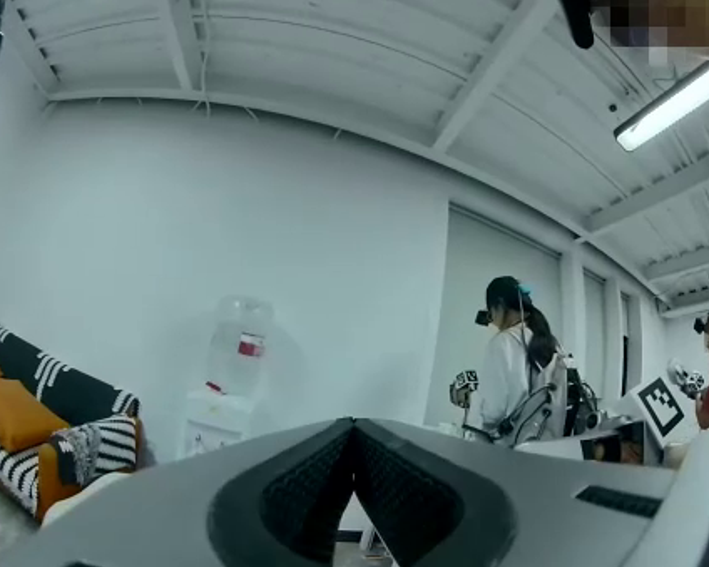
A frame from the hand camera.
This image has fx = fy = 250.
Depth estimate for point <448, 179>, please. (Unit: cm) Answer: From where the picture was taken, point <448, 179> is about 208.1 centimeters away.
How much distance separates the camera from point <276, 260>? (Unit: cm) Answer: Point <276, 260> appears at a camera distance of 152.8 centimeters.
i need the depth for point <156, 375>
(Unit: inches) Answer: In this image, the depth of point <156, 375> is roughly 46.1 inches.
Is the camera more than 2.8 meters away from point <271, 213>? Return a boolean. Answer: false
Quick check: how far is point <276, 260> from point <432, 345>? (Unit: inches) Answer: Going straight from point <276, 260> to point <432, 345> covers 45.0 inches.
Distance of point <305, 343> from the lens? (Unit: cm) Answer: The z-distance from the camera to point <305, 343> is 141.7 centimeters.
